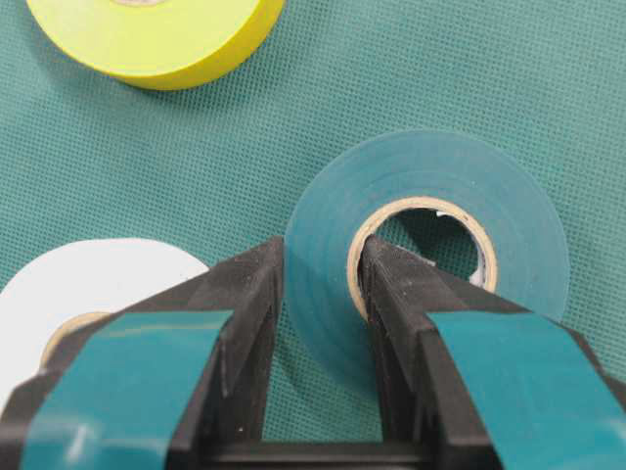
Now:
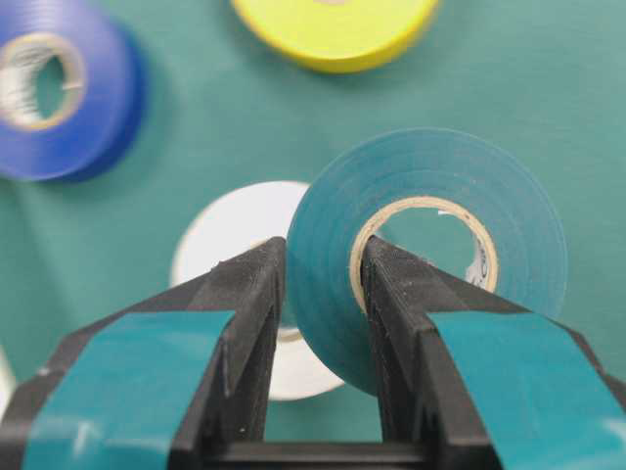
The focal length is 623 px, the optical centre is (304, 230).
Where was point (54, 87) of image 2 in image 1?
out of view
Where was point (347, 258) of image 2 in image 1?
moved
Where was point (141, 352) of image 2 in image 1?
on the gripper
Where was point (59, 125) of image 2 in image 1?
out of view
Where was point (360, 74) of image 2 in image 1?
[201, 88]
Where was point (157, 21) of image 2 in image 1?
out of view
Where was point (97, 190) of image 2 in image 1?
out of view
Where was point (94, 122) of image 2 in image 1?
out of view
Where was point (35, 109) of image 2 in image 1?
out of view
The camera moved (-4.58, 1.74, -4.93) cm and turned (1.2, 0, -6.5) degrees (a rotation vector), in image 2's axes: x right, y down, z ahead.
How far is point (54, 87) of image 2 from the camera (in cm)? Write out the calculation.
In image 1: out of view, so can't triangulate
Depth ≈ 25.2 cm
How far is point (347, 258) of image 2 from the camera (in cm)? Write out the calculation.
In image 1: it moved, so can't triangulate
Depth ≈ 15.0 cm
